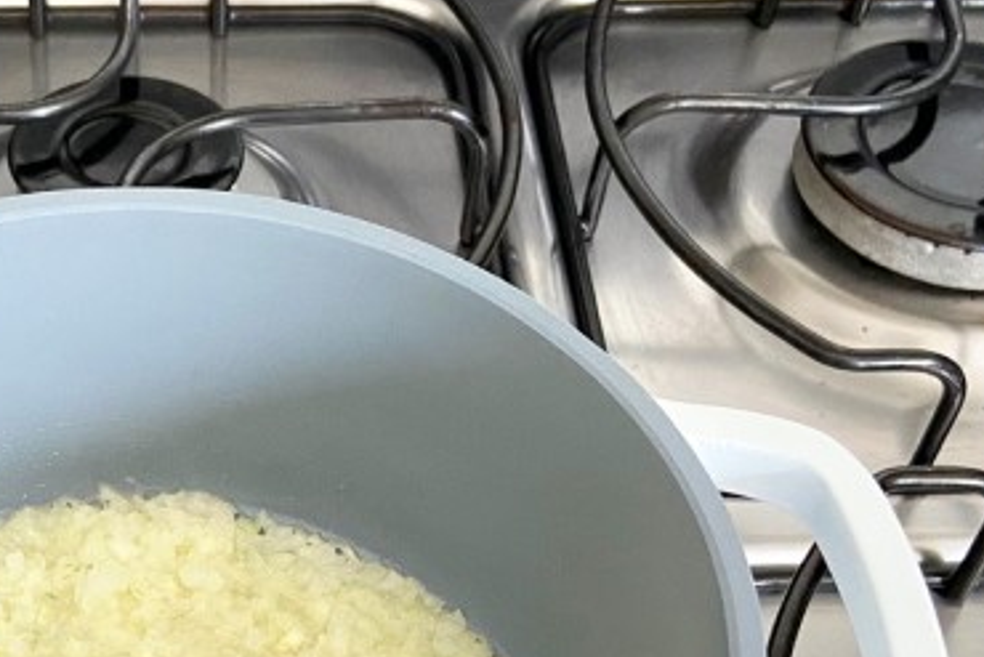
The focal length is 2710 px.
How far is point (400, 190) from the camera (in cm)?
74.7
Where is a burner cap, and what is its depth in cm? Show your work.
Position in the image: (123, 139)
Opposite edges: (11, 150), (235, 134)
Size in pixels = √((235 - 11)² + (150 - 134)²) = 225 px
Physical size ≈ 6.0 cm
Depth = focal length · physical size / size in pixels = 2710 · 6.0 / 225 = 72.3 cm
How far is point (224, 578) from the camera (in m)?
0.672
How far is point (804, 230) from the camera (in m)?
0.730
